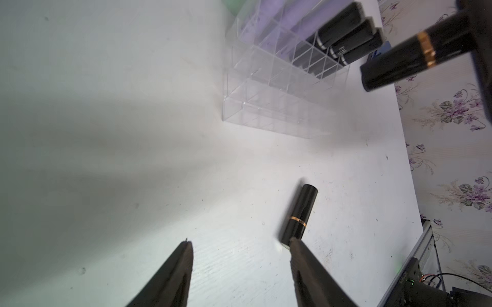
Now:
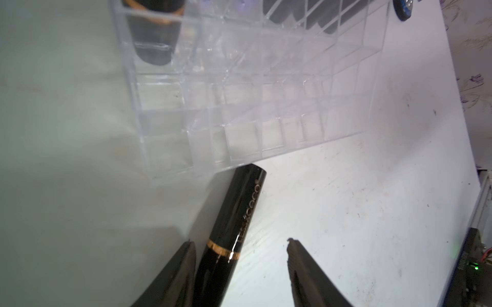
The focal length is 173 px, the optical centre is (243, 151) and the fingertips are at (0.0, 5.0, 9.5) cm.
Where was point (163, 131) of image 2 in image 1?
[234, 99]
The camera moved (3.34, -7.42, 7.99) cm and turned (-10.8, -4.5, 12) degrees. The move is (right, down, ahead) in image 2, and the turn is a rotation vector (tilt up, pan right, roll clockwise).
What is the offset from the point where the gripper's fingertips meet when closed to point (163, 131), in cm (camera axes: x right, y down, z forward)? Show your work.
In image 1: (234, 99)
Lens distortion: small
Corrected for the turn = (234, 99) rotated by (10.8, 4.5, -12) degrees = (232, 63)
Disparity in x = 232 - 163 = 69 px
Pixels from centre = 232 - 243 = -11 px
Depth = (focal length * move right - pixels from centre * move ahead) / disparity = (173 * 3.34 - (-11) * 7.99) / 69 = (577.82 - (-87.89)) / 69 = 665.71 / 69 = 9.6 cm
Right of the camera = (x - centre x) * depth / focal length = (163 - 243) * 9.6 / 173 = -4.4 cm
Down from the camera = (y - centre y) * depth / focal length = (131 - 151) * 9.6 / 173 = -1.1 cm
From the fingertips = (right, down, depth) - fingertips = (-4.4, -1.1, 9.6) - (0.0, 5.0, 9.5) = (-4.4, -6.1, 0.1) cm
Between the fingers? no
